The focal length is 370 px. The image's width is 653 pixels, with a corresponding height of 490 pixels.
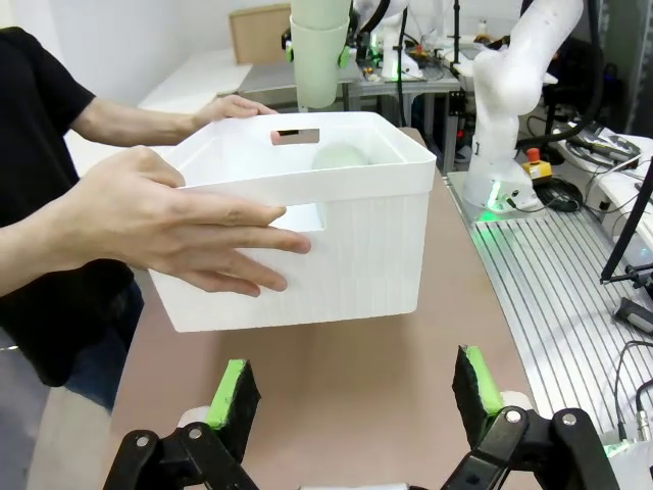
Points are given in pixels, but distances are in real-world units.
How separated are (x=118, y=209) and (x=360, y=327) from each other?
405 mm

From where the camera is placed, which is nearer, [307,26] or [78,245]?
[78,245]

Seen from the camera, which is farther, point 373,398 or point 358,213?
point 373,398

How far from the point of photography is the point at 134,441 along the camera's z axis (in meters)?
0.08

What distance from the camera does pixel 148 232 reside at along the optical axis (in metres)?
0.22

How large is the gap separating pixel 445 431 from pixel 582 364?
0.39m

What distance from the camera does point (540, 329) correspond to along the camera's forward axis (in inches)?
25.98

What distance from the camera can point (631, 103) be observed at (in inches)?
91.22

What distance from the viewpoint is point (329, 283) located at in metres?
0.34

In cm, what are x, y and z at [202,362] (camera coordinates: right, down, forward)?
(-18.9, 16.4, 51.5)

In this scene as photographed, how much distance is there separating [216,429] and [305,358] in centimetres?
42.6

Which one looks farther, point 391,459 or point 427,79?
point 427,79

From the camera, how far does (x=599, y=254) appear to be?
78.6 centimetres

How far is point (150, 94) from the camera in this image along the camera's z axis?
2.07 m

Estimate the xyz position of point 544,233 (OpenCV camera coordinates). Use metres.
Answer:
(0.570, -0.052, 0.863)

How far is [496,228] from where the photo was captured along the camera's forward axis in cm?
89.0

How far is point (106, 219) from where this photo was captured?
21.3cm

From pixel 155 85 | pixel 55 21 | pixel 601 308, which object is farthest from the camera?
pixel 155 85

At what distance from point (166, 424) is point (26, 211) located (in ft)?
1.19

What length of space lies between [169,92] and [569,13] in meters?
2.19

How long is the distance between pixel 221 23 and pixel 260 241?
355.5cm

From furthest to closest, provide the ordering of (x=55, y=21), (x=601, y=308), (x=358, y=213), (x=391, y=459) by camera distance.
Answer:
(x=55, y=21)
(x=601, y=308)
(x=391, y=459)
(x=358, y=213)

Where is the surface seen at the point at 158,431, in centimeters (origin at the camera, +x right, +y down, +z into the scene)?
(-23.6, 24.7, 43.3)
